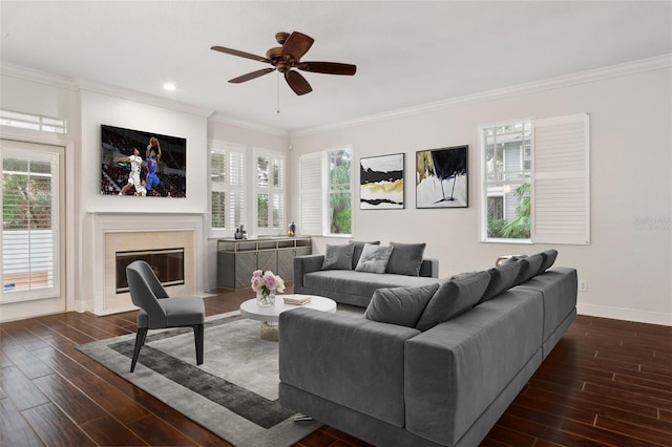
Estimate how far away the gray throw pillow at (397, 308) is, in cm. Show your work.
Edges: (364, 317), (438, 285)
True size ≈ 43.0 cm
Apparent size = √((438 − 364)² + (317 − 285)²) = 81 px
Focal length ≈ 400 px
Depth = focal length × true size / apparent size = 400 × 43.0 / 81 = 212.3 cm
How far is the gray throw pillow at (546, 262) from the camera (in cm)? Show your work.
Edges: (556, 249), (538, 274)
True size ≈ 28.7 cm
Apparent size = √((556 − 538)² + (274 − 249)²) = 31 px
Depth = focal length × true size / apparent size = 400 × 28.7 / 31 = 370.3 cm
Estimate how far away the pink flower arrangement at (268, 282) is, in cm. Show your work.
Edges: (250, 282), (284, 282)
True size ≈ 31.8 cm
Apparent size = 284 − 250 = 34 px
Depth = focal length × true size / apparent size = 400 × 31.8 / 34 = 374.1 cm
